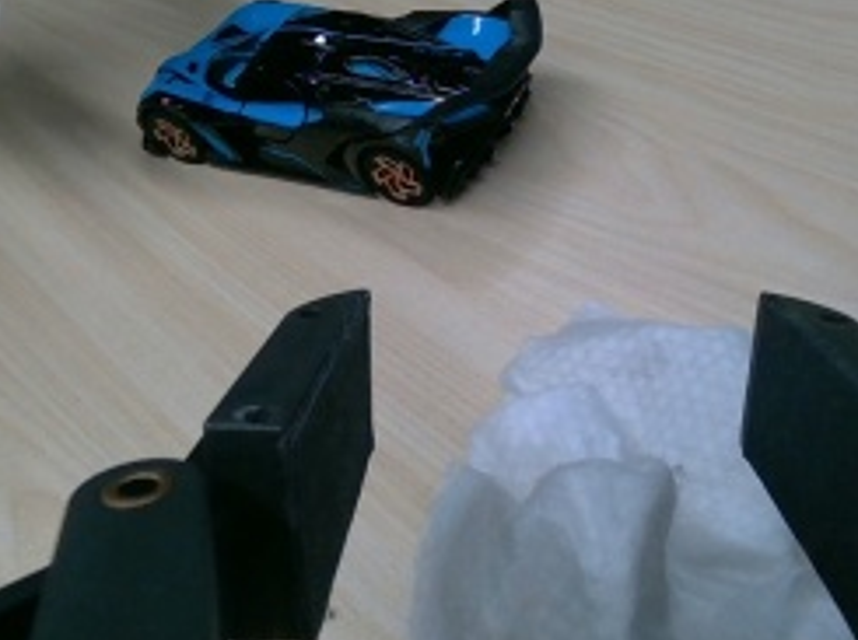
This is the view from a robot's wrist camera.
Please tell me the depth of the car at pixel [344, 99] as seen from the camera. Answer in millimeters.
about 227 mm
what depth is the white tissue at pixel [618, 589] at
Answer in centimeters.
about 9.4 cm
